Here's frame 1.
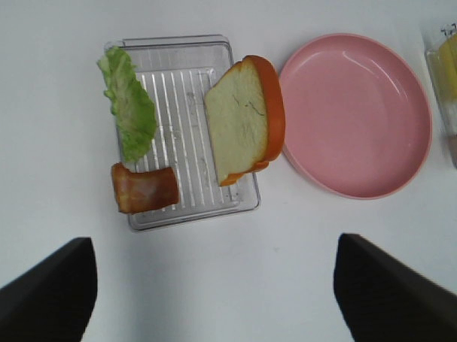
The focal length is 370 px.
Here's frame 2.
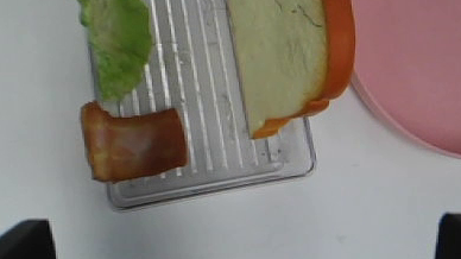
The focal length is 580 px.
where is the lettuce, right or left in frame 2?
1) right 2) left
2) left
